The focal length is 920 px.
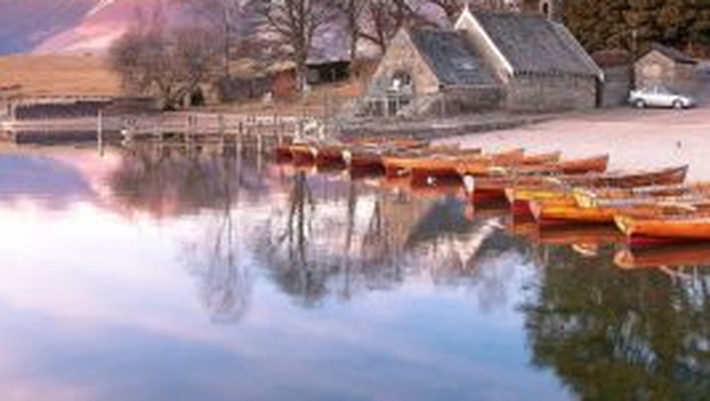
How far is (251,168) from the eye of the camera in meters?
36.3

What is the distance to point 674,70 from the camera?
48.2 metres

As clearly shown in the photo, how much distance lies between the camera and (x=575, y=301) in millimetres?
14056

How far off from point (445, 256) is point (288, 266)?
3.07 metres

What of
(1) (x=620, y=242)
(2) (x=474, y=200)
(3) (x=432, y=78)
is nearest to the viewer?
(1) (x=620, y=242)

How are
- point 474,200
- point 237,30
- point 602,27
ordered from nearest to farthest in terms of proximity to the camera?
1. point 474,200
2. point 602,27
3. point 237,30

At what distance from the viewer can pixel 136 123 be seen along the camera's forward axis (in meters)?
62.0

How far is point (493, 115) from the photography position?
43401mm

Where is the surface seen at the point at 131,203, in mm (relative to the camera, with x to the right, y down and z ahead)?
(-6352, 32, 26836)

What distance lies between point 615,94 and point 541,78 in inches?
213

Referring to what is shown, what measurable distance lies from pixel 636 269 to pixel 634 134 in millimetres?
20522

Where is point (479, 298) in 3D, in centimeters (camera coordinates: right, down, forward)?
(201, 155, 1468)

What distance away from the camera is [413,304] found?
47.8 feet

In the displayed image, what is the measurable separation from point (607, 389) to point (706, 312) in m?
3.67

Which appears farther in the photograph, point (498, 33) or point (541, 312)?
point (498, 33)

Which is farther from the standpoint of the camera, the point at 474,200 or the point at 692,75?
the point at 692,75

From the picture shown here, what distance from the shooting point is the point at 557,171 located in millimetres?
24966

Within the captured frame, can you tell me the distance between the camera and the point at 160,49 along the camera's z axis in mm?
66586

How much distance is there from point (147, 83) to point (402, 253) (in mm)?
52706

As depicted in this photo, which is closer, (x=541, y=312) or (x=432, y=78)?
(x=541, y=312)

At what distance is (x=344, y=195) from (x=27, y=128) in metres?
40.4

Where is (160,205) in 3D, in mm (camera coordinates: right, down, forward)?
(-5404, 108, 26250)

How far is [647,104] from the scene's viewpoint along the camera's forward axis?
4625 cm
